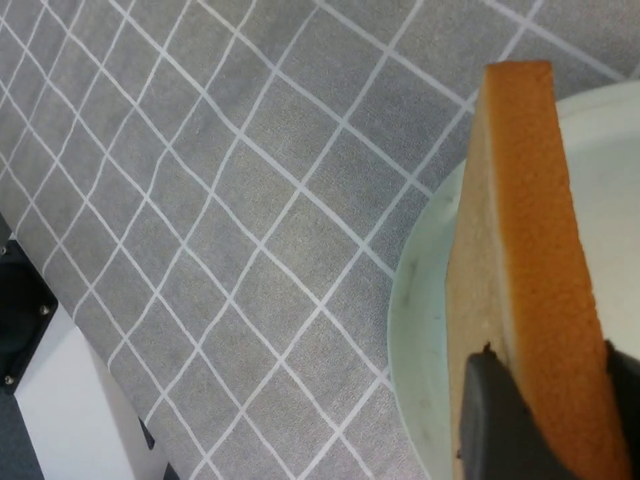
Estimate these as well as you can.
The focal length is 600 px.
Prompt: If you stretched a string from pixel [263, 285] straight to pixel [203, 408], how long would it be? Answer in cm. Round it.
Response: 9

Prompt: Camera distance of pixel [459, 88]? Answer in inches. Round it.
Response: 11

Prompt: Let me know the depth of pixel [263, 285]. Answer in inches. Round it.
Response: 13

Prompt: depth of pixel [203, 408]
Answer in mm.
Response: 351

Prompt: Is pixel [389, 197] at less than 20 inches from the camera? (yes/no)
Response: yes

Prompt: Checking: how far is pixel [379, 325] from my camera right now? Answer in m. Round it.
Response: 0.29

